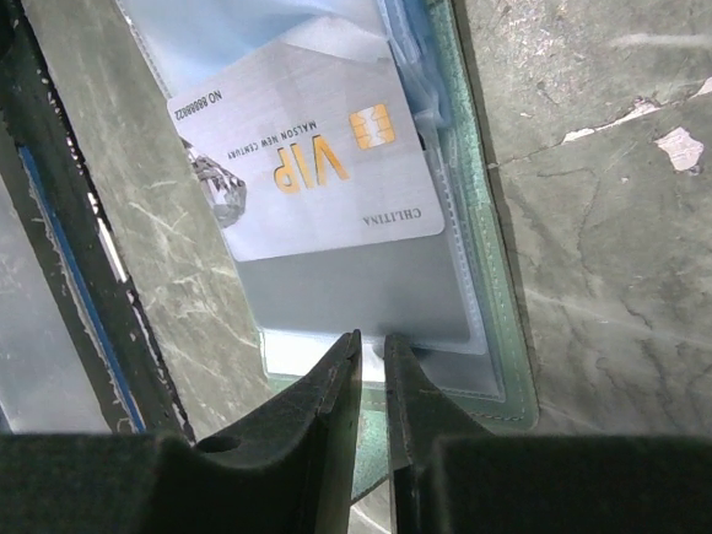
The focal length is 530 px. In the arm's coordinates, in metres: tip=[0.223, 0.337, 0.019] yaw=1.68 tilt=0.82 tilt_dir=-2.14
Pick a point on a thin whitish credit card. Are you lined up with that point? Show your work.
Thin whitish credit card: at (297, 118)
Spot straight below the gripper: (394, 332)
Gap right in the picture ≈ -0.023 m
Gap up in the picture ≈ 0.060 m
Picture right, in the arm's axes = (cos(yaw), sin(yaw)) = (cos(1.68), sin(1.68)) = (-0.109, 0.994)
Picture up, in the arm's axes = (-sin(yaw), cos(yaw)) = (-0.994, -0.109)
Move = gap right * picture right + gap up * picture up = -0.023 * (-0.109, 0.994) + 0.060 * (-0.994, -0.109) = (-0.057, -0.029) m
Target = tip + move = (0.223, 0.337) + (-0.057, -0.029) = (0.166, 0.308) m
Distance to move = sqrt((-0.057)^2 + (-0.029)^2) = 0.064 m
Lined up (within 0.02 m)? 0.064 >= 0.02, so no
